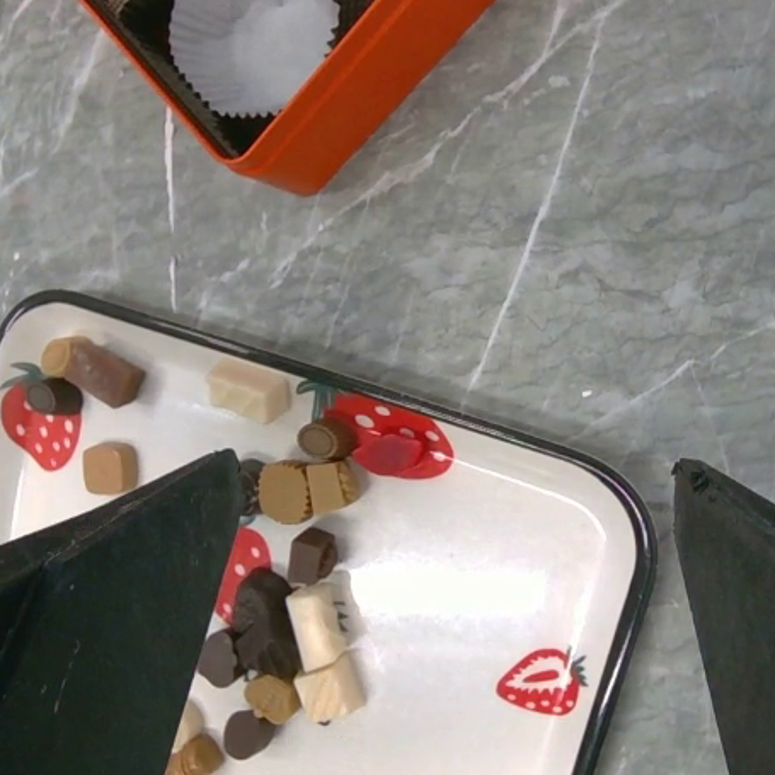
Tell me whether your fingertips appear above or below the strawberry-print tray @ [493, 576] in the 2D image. above
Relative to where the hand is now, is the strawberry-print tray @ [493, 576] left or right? right
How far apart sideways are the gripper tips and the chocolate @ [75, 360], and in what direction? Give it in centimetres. 20.1 centimetres left
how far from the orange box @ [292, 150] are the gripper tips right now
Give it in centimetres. about 21.0 centimetres
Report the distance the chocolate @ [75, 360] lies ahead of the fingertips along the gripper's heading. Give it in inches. about 6.5 inches
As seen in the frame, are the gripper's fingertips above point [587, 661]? yes
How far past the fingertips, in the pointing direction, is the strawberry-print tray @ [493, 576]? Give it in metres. about 0.066 metres
